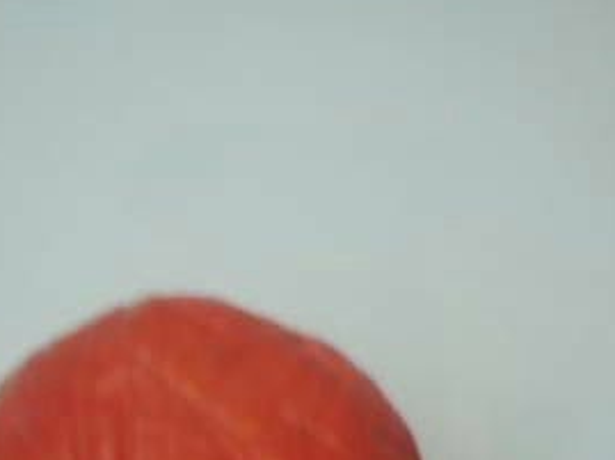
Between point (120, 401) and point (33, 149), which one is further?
point (33, 149)

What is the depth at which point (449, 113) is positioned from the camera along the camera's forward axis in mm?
302

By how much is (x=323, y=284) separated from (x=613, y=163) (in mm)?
106

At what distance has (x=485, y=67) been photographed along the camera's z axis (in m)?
0.32

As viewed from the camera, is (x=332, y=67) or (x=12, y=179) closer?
(x=12, y=179)

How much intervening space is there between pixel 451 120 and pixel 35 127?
0.373 feet

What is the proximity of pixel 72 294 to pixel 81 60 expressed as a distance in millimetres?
81

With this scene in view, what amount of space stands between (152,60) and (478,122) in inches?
3.66

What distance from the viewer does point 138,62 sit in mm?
289

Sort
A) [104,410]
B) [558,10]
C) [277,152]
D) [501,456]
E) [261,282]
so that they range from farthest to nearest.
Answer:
[558,10] > [277,152] > [261,282] > [501,456] > [104,410]

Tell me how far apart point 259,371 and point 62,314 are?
97 mm

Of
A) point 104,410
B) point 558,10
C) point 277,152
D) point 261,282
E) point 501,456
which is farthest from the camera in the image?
point 558,10

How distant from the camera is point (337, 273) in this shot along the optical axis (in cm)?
24.9

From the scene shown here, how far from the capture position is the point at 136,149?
10.44 inches

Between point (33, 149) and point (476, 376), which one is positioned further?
point (33, 149)

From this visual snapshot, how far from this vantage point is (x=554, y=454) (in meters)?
0.22

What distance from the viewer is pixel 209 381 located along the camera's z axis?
0.14 meters

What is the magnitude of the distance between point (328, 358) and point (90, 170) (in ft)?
0.41

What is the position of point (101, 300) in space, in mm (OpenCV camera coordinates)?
(-45, 16, 230)

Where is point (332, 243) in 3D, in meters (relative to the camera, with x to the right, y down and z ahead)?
(0.006, 0.003, 0.256)

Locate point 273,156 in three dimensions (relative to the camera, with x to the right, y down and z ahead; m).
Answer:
(-0.009, -0.019, 0.273)

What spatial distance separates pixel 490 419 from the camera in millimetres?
227

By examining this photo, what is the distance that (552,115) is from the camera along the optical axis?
0.31 meters
